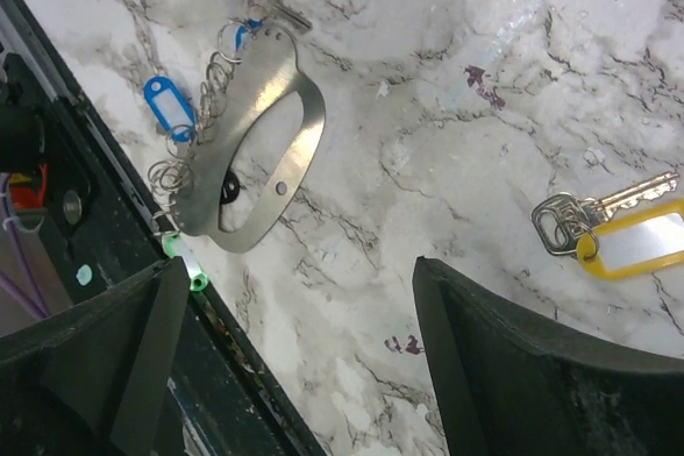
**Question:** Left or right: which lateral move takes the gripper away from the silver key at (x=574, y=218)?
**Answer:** left

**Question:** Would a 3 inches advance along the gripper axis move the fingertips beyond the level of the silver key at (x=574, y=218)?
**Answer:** yes

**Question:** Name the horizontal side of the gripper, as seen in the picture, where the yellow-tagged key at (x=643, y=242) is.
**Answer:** right

